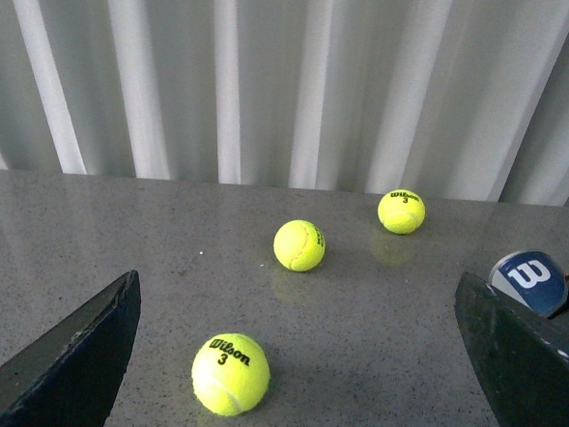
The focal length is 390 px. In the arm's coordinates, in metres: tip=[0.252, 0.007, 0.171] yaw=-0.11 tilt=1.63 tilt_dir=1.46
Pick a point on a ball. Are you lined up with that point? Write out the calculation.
Ball: pixel (231, 374)
Going straight down, the gripper lands: below the picture
Error right in the picture ~ -0.025 m
Error up in the picture ~ 0.138 m
Picture right, in the arm's axes = (cos(yaw), sin(yaw)) = (cos(-0.11), sin(-0.11)) = (0.994, -0.110)
Picture up, in the arm's axes = (-sin(yaw), cos(yaw)) = (0.110, 0.994)
Move = error right * picture right + error up * picture up = -0.025 * (0.994, -0.110) + 0.138 * (0.110, 0.994) = (-0.010, 0.140) m
Target = tip + move = (0.252, 0.007) + (-0.010, 0.140) = (0.242, 0.147) m
Length of the move = sqrt((-0.010)**2 + 0.140**2) = 0.140 m
Lined up (within 0.02 m)? 0.140 >= 0.02, so no
